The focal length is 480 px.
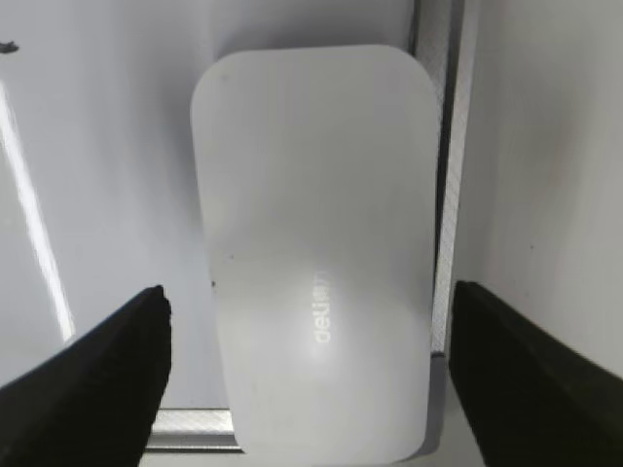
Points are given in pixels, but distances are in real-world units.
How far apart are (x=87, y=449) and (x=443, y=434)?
0.165 metres

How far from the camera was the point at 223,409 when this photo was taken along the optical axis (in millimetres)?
192

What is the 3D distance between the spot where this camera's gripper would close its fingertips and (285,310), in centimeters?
2.0

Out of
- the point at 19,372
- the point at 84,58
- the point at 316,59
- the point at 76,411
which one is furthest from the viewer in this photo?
the point at 19,372

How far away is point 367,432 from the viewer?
0.160m

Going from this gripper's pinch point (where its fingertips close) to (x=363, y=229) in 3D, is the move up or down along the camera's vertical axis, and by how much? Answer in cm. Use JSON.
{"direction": "up", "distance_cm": 2.2}

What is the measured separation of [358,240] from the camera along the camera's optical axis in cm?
13.5

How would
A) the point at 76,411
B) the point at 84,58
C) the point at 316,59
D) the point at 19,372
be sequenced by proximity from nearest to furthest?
the point at 76,411, the point at 316,59, the point at 84,58, the point at 19,372

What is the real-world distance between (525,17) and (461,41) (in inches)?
0.89

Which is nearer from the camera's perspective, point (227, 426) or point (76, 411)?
point (76, 411)

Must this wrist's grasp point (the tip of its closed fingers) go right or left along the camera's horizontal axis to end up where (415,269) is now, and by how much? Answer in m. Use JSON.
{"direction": "right", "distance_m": 0.031}

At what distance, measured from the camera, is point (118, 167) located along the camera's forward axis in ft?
0.519

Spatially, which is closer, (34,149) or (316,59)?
(316,59)

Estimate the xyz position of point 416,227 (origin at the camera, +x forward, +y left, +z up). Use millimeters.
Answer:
(136, -29, -3)

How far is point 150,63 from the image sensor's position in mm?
146

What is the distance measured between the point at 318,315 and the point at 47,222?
0.101 meters

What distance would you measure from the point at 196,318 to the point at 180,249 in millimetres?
28

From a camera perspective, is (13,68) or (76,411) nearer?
(76,411)

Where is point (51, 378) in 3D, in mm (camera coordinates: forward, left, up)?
(77, 42, -26)

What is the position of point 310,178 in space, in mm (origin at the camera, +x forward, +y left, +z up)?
(128, 1, 10)

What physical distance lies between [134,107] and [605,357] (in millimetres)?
195

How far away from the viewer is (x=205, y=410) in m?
0.191

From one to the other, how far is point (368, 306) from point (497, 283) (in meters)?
0.062

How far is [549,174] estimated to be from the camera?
0.161 m

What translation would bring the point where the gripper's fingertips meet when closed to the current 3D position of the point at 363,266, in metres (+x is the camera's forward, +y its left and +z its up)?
(0.017, -0.016, 0.011)

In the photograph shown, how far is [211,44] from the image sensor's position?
14.3 centimetres

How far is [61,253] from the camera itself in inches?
6.72
